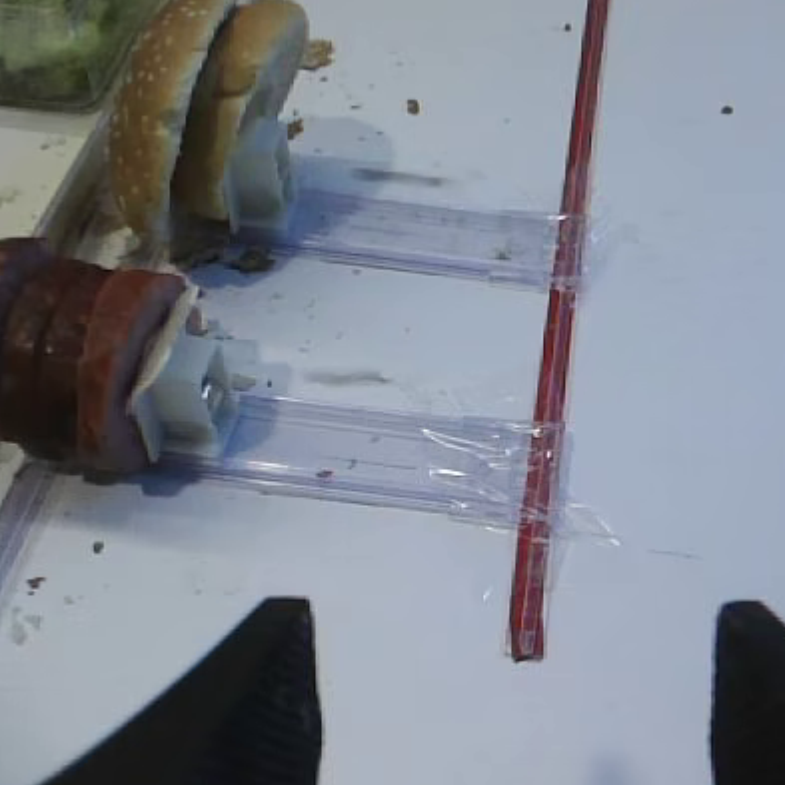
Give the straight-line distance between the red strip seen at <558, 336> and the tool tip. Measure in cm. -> 26.3 cm.
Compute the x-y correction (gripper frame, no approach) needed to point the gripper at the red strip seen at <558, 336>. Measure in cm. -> Right by 1.8 cm; down by 3.9 cm.
